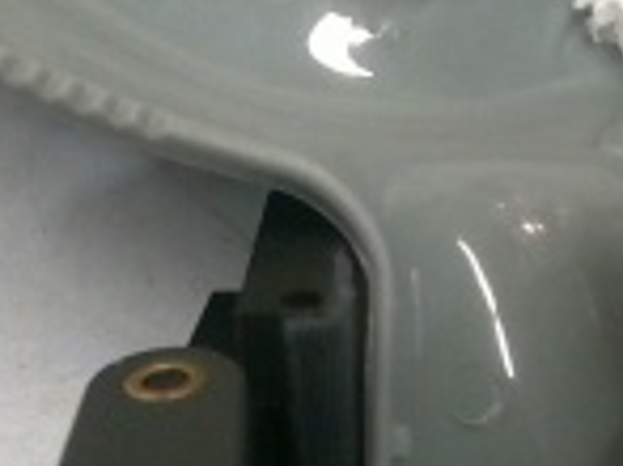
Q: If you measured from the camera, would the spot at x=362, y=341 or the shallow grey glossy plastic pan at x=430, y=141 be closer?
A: spot at x=362, y=341
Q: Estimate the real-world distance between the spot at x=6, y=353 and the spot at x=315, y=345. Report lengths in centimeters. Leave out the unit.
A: 4.5
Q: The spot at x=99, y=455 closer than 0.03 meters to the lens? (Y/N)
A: N
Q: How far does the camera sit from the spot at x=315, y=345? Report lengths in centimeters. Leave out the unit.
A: 7.8
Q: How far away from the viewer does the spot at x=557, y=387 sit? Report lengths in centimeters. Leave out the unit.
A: 8.7
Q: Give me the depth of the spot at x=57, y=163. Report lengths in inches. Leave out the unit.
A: 4.5
